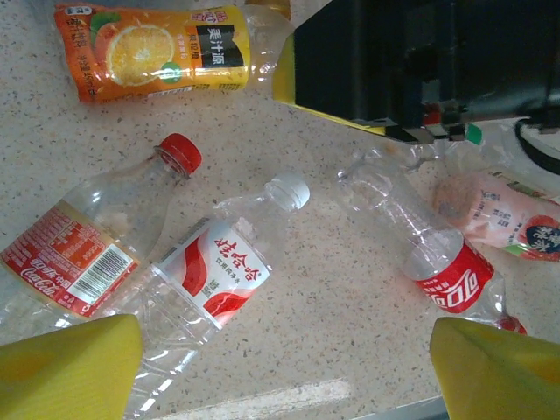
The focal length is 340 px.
**Is the pink-labelled bottle located at 516,223 still farther away than 0.42 m along the line the tool tip is pointing? Return JSON.**
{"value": false}

